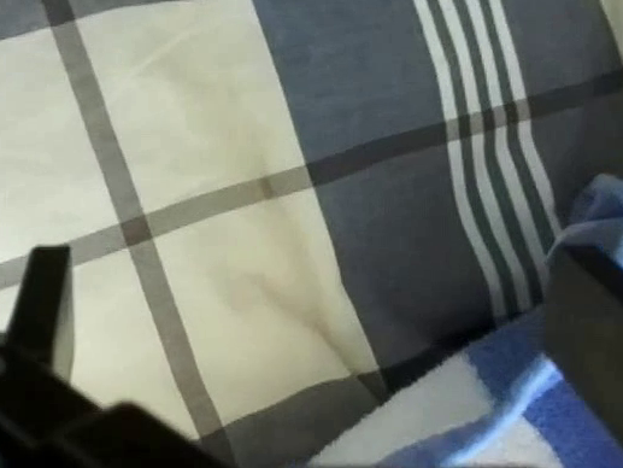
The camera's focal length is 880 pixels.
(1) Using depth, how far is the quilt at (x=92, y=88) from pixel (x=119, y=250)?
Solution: 6.0 centimeters
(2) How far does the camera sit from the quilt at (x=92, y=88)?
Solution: 30.8 centimeters
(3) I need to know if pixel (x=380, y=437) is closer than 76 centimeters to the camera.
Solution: yep
